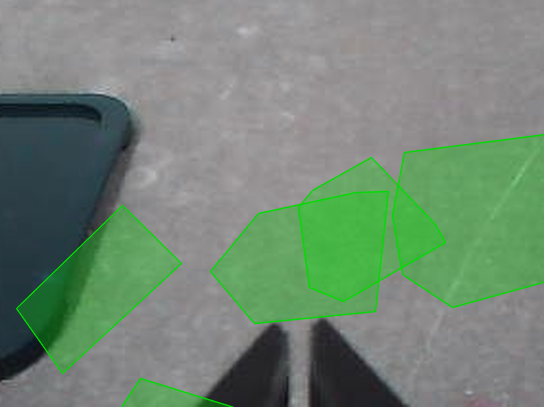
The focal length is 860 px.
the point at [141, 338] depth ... 28.2 centimetres
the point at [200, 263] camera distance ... 30.9 centimetres
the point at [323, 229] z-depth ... 32.1 centimetres
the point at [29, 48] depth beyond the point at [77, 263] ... 13.3 centimetres
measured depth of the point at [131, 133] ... 37.6 centimetres
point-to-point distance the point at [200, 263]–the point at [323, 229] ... 4.7 centimetres
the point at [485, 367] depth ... 26.7 centimetres
